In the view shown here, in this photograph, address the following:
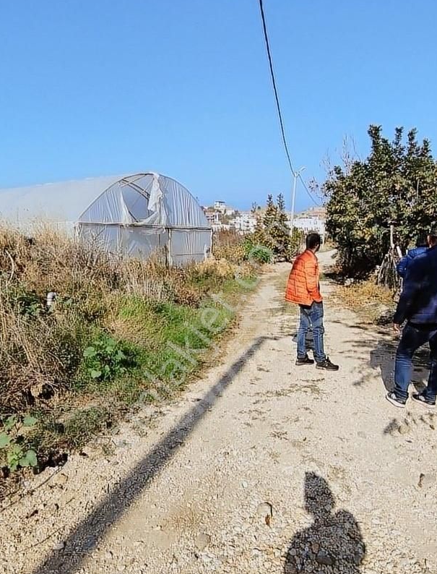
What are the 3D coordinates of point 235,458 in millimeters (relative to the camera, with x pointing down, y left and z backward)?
(1435, -145, -2944)

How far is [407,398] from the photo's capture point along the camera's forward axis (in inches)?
154

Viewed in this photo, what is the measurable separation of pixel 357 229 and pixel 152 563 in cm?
1072

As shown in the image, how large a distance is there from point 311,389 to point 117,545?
2.89 m

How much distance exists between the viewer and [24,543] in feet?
6.74

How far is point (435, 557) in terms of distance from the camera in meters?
1.91

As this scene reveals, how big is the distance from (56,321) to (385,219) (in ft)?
29.9

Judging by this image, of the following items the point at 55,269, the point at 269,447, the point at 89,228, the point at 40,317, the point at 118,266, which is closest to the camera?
the point at 269,447

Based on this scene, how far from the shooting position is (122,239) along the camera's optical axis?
11.7m

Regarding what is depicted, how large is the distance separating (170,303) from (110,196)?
19.9ft

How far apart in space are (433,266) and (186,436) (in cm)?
278

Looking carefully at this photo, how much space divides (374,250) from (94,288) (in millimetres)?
8575

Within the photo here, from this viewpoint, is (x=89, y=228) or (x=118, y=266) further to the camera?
(x=89, y=228)

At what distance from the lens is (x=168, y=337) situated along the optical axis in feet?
19.6

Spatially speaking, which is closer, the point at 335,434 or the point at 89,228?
the point at 335,434

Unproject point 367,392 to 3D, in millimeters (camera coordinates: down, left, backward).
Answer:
(1231, -1725, -4204)

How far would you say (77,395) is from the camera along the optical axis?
12.9 feet

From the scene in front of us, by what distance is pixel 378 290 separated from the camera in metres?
10.5

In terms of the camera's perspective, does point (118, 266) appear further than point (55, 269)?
Yes

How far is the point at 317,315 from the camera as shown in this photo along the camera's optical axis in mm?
4956

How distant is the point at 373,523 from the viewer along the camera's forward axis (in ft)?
7.11

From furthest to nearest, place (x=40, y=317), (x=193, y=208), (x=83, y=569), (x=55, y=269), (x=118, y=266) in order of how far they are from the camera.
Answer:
1. (x=193, y=208)
2. (x=118, y=266)
3. (x=55, y=269)
4. (x=40, y=317)
5. (x=83, y=569)

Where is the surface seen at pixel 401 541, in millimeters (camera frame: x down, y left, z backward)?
(1506, -1086, -2032)
